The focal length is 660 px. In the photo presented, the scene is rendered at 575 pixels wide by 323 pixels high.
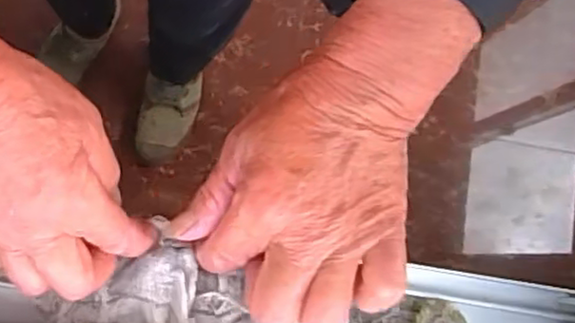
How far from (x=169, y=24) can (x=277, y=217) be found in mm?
474

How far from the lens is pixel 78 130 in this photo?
30.1 cm

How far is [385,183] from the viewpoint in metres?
0.329

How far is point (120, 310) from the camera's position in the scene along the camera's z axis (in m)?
0.348

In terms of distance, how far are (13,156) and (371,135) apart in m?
0.166

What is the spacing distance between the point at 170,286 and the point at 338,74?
0.142 metres

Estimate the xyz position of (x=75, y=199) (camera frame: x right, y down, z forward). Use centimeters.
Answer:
(-9.9, 1.8, 29.6)

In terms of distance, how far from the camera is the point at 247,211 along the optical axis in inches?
12.39

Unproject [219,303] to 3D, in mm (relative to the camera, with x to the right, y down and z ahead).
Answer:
(-38, 76, 352)

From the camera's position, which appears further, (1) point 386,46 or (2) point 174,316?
(2) point 174,316

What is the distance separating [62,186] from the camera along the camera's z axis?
11.42 inches

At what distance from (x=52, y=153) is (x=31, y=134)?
0.013 m

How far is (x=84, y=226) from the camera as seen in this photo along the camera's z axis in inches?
12.03

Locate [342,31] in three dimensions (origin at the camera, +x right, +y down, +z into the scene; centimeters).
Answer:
(2.4, -6.2, 32.1)

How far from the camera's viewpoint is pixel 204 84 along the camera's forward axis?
47.52 inches

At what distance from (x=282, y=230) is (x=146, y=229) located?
81mm

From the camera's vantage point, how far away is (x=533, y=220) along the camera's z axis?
127.4 centimetres

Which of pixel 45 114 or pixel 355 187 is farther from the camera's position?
pixel 355 187

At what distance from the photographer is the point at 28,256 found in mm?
313

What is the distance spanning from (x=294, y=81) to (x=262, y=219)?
0.227 ft
